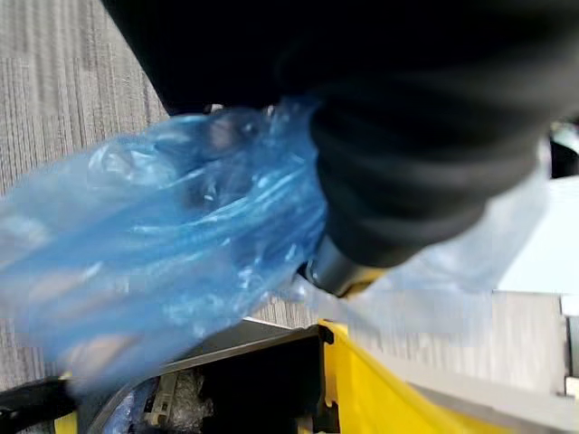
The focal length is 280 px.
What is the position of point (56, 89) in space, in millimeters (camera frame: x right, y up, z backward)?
(-403, 242, -476)

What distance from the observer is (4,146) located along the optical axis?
0.43 metres

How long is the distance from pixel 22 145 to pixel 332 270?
59.0 centimetres

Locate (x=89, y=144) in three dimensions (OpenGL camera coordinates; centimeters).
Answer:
(-36.4, 15.7, -50.1)

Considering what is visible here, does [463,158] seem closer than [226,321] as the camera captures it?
Yes

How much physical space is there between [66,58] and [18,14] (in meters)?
0.09

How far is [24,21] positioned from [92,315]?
618 mm

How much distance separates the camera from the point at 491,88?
41mm

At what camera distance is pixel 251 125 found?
11.3 cm

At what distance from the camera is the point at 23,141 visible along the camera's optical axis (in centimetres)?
44.8

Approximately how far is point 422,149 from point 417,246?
26 mm

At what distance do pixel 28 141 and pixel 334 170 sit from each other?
59.9 centimetres

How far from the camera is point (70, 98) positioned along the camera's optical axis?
0.49 m

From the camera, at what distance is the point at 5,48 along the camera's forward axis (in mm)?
436

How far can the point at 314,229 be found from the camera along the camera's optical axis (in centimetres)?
10.7

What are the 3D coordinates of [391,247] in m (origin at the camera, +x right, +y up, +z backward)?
(0.022, -0.003, -0.067)

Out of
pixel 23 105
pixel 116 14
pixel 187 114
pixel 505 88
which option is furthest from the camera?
pixel 23 105

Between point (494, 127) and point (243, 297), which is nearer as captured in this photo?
point (494, 127)

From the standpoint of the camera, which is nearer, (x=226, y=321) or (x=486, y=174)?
(x=486, y=174)

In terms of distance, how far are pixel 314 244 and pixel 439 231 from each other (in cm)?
4.9

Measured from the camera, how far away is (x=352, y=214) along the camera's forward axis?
65 mm

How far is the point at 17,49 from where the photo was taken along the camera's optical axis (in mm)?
445

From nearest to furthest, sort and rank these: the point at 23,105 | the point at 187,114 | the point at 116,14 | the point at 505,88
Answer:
the point at 505,88
the point at 116,14
the point at 187,114
the point at 23,105
